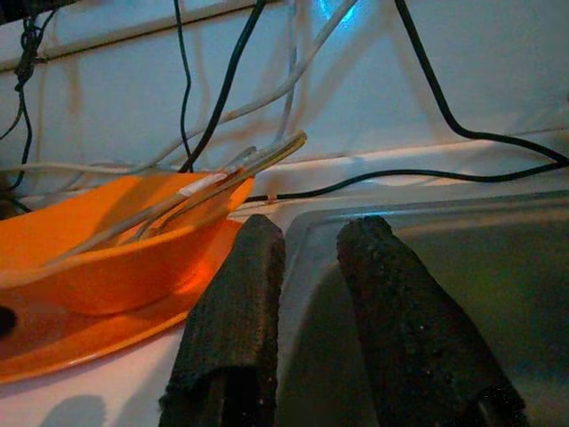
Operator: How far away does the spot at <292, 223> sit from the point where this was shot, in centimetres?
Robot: 31.8 centimeters
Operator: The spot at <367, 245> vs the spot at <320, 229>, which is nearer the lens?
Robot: The spot at <367, 245>
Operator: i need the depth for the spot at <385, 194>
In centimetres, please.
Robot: 34.2 centimeters
